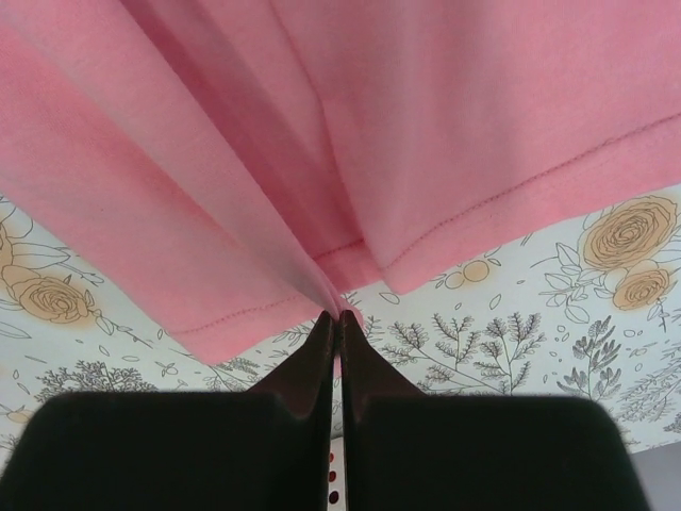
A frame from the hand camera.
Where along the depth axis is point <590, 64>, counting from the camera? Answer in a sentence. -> Point <590, 64> is at a depth of 0.123 m.
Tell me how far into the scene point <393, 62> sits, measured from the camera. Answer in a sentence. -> Measured from the camera, point <393, 62> is 0.112 m away.
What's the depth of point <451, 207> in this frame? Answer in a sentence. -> In camera coordinates, point <451, 207> has a depth of 0.151 m.
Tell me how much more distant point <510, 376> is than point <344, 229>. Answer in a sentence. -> Seen from the camera, point <510, 376> lies further off than point <344, 229> by about 0.079 m.
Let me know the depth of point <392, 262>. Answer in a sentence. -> The depth of point <392, 262> is 0.157 m.
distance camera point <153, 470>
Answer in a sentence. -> Seen from the camera, point <153, 470> lies at a depth of 0.030 m.
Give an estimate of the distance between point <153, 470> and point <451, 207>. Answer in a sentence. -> A straight line from point <153, 470> to point <451, 207> would be 0.137 m long.
